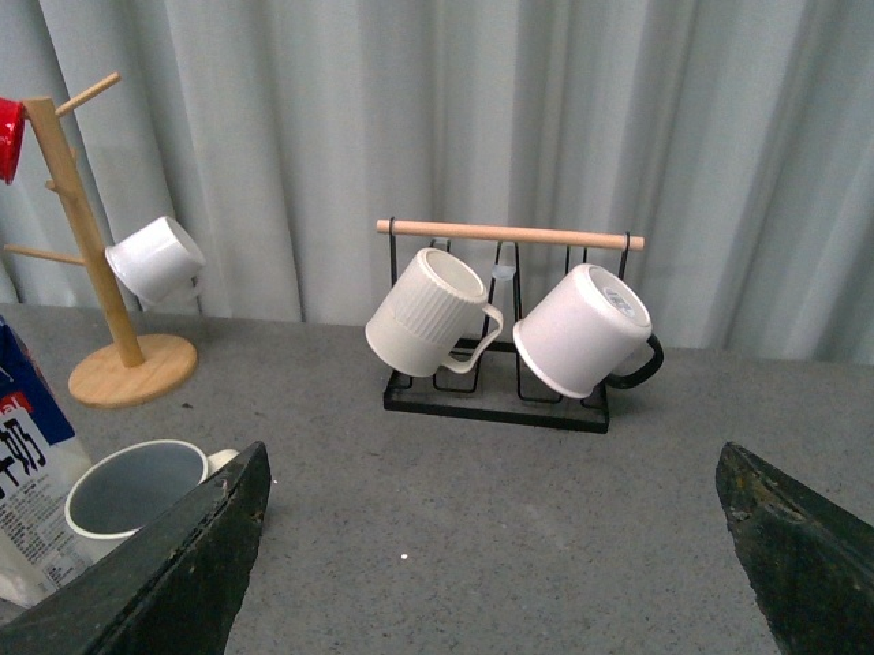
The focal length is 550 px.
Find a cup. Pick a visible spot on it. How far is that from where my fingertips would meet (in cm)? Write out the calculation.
Where the fingertips would meet: at (480, 456), depth: about 10.0 cm
Cup: at (424, 317), depth: about 48.0 cm
Ahead = object depth - fingertip depth = 48.0 - 10.0 = 38.0 cm
Right of the fingertips: about -2.0 cm
Down from the fingertips: about -3.7 cm
Straight-line distance = sqrt(ahead^2 + right^2 + down^2) = sqrt(38.0^2 + (-2.0)^2 + (-3.7)^2) = 38.2 cm
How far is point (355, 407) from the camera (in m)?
0.565
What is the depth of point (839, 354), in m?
0.659
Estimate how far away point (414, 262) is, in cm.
48.7
